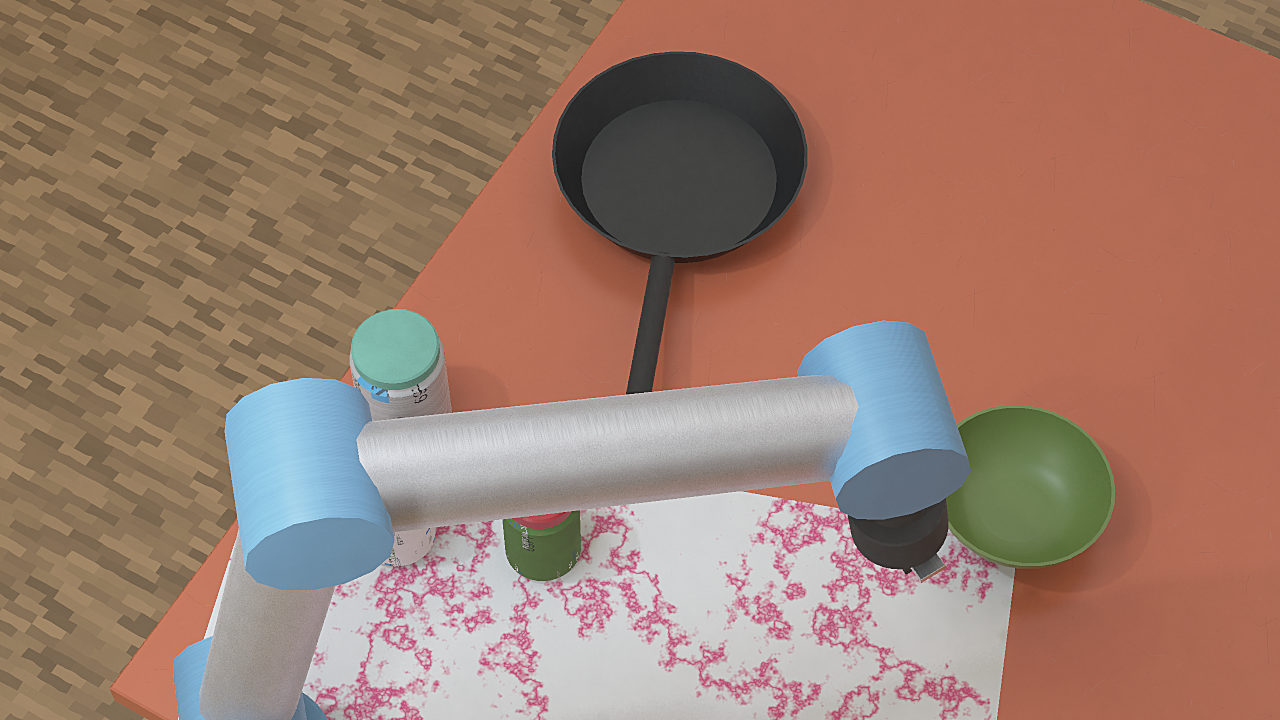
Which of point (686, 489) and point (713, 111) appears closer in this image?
point (686, 489)

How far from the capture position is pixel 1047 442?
200.9 cm

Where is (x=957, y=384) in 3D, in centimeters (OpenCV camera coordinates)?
(28.7, 2.2, 206.9)

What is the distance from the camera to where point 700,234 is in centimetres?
214.8

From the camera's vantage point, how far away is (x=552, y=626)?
1942mm

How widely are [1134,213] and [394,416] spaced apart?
2.410ft

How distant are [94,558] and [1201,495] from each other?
5.159 ft

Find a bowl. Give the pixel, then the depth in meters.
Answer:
(1030,488), 2.009 meters

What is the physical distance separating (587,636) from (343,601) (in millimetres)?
211

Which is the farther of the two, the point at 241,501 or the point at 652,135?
the point at 652,135

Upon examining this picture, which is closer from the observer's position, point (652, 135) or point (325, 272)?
point (652, 135)

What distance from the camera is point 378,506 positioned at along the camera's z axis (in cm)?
146.7

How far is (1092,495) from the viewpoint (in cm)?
198.0

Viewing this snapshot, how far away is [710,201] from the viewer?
2.168 metres

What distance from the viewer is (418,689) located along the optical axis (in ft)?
6.269

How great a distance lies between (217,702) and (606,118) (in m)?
0.760

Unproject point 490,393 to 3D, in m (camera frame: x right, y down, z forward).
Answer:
(-0.134, 0.030, 2.061)

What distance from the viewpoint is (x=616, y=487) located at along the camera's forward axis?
1.528 metres
